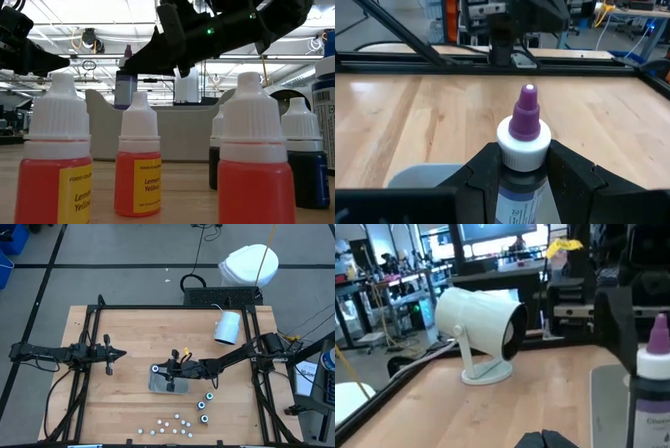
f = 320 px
- the violet food coloring bottle located at column 655, row 404 lateral offset from jaws: 0.091m to the right
- the violet food coloring bottle located at column 655, row 404 offset from fingertips along pointing direction: 0.104m
